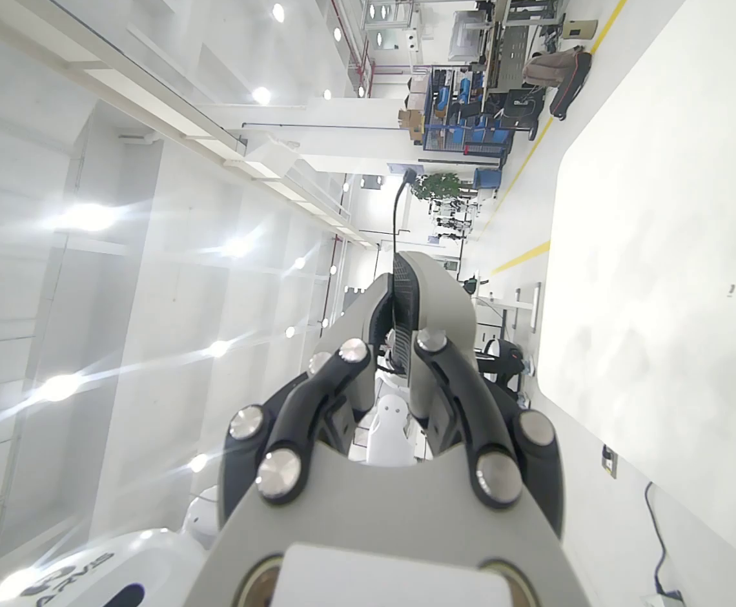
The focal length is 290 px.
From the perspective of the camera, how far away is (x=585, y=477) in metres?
1.62

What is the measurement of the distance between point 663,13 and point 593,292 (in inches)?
75.85

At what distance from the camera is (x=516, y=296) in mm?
3243

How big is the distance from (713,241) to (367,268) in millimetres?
7508

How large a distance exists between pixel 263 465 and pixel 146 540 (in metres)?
0.49

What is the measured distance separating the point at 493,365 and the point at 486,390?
128.04 inches

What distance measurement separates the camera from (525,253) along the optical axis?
10.219 ft

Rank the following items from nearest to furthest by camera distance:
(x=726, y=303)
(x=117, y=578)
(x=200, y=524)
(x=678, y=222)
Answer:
(x=726, y=303)
(x=678, y=222)
(x=117, y=578)
(x=200, y=524)

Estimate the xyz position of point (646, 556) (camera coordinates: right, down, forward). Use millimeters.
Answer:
(1085, 973, 1142)

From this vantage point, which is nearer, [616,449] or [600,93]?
[616,449]

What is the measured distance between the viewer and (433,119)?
4242 mm

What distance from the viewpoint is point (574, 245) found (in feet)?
1.78

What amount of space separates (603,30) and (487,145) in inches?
108.84

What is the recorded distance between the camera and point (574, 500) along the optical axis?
1724mm

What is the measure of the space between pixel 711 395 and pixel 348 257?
7751 millimetres

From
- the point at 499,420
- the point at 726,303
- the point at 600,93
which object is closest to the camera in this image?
the point at 499,420

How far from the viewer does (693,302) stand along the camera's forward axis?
269 mm

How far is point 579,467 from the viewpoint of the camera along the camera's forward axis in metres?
1.69

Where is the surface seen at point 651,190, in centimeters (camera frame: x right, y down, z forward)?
(38.0, -15.2, 33.9)

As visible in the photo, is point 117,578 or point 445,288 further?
point 117,578

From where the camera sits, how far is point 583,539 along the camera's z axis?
5.262 feet

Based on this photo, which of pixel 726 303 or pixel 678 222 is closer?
pixel 726 303

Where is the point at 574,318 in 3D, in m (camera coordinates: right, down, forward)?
(0.392, 0.027, 0.516)
